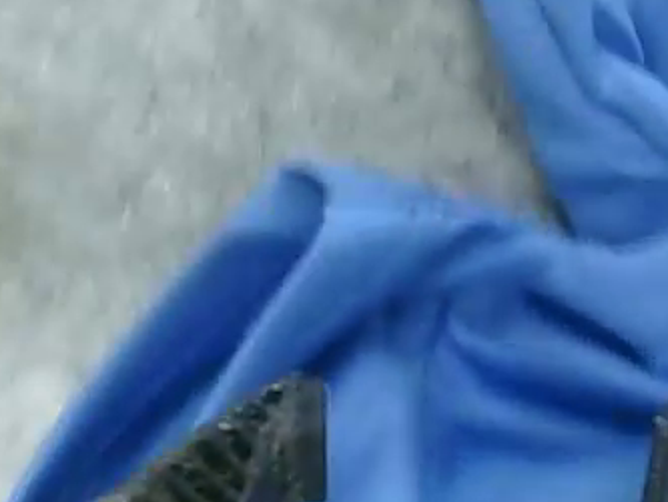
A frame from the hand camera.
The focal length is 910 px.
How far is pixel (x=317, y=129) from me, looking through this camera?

Its depth is about 16.2 centimeters.

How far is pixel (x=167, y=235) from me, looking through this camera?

Its depth is about 16.8 centimeters.

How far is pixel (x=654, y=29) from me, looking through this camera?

Its depth is about 15.0 centimeters.

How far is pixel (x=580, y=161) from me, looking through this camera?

Its depth is about 15.2 centimeters.

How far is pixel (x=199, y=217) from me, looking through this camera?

Its depth is about 16.7 centimeters.

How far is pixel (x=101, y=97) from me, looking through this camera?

Its depth is about 16.5 centimeters.

